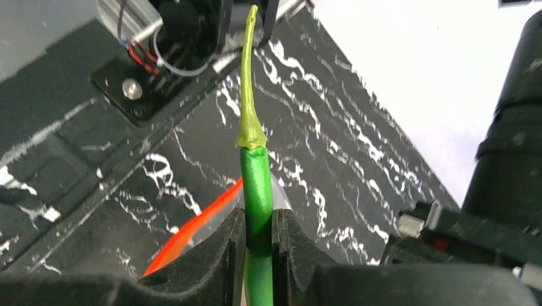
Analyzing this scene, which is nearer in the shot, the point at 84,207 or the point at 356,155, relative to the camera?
the point at 84,207

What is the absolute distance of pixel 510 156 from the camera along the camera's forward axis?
143 millimetres

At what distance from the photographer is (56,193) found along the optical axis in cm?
31.1

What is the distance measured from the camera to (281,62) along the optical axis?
0.51m

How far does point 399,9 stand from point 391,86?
13.8cm

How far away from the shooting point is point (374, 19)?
1.921 feet

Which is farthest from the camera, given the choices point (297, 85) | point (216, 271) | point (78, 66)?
point (297, 85)

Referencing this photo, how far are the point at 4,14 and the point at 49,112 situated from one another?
0.318 ft

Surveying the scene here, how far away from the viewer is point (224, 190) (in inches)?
15.93

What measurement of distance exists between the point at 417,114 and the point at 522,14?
224 millimetres

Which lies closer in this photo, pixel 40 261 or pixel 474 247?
pixel 474 247

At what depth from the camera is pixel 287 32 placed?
0.53 meters

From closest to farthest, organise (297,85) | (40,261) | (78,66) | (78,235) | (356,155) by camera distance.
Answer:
(40,261) → (78,235) → (78,66) → (297,85) → (356,155)

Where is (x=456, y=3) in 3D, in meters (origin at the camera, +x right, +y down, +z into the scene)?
(0.269, -0.216, 0.505)

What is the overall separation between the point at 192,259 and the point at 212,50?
253 millimetres

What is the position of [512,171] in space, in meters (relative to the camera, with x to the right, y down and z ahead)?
(0.100, 0.007, 0.140)

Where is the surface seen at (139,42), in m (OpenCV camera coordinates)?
(-0.144, -0.120, 0.387)

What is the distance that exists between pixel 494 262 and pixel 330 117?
0.42 m

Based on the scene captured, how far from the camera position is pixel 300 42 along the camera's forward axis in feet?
1.78

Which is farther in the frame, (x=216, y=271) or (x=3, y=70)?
(x=3, y=70)

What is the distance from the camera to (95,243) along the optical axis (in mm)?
316

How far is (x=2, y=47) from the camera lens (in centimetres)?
31.6

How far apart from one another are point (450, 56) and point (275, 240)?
56.9cm
